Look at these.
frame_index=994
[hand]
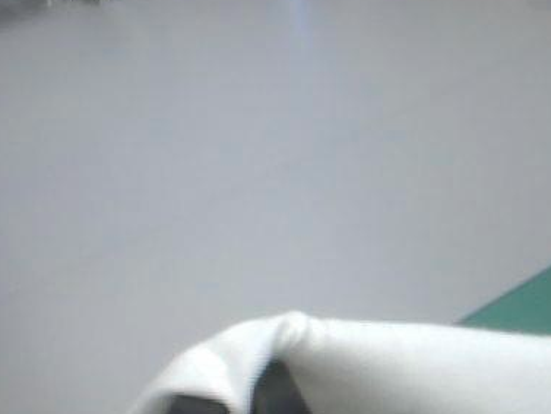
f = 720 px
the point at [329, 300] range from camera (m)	1.83
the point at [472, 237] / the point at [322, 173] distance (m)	0.59
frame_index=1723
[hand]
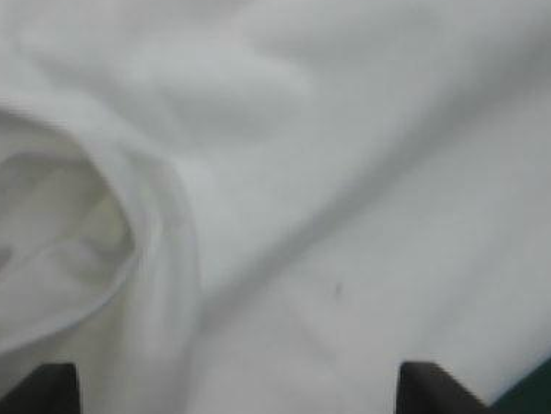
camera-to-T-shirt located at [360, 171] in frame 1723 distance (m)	0.23
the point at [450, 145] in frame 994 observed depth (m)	2.39
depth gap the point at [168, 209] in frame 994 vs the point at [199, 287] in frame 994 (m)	0.37
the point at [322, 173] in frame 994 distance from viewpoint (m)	2.37
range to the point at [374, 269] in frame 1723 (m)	0.23
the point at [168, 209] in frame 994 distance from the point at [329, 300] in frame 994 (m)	0.73
